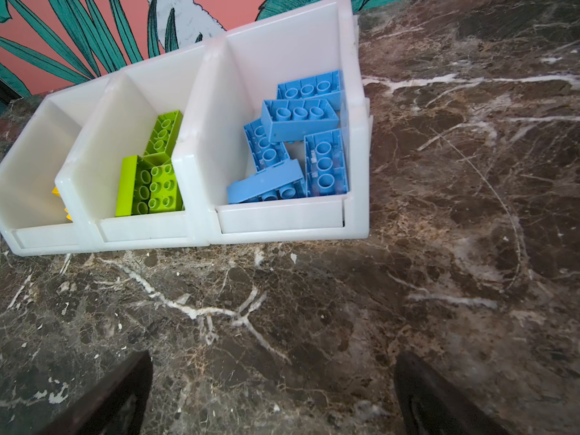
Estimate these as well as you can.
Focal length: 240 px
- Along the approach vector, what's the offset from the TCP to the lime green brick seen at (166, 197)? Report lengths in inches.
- Around 6.5 inches
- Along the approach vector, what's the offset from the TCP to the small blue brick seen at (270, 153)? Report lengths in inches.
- Around 6.4 inches
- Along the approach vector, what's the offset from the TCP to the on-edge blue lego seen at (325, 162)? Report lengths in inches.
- Around 5.5 inches
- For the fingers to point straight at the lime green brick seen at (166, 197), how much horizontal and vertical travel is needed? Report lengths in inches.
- 4.0 inches left, 0.1 inches up
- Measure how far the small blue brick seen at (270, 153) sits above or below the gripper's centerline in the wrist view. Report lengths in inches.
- 1.7 inches up
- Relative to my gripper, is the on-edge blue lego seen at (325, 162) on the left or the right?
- Right
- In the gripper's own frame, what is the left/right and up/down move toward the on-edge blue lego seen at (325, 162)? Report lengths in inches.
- 1.9 inches right, 1.6 inches up
